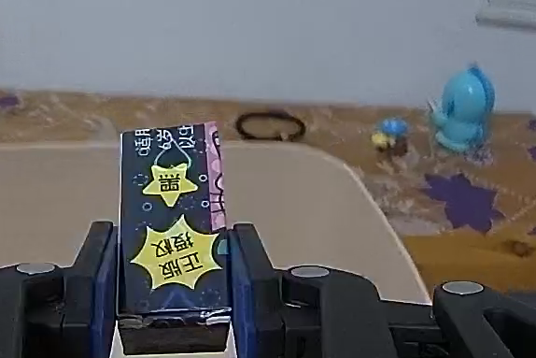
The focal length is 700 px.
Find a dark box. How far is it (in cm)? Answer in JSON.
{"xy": [176, 291], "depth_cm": 12.0}
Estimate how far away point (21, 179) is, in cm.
33.6
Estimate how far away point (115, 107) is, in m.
0.635
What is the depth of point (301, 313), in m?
0.097
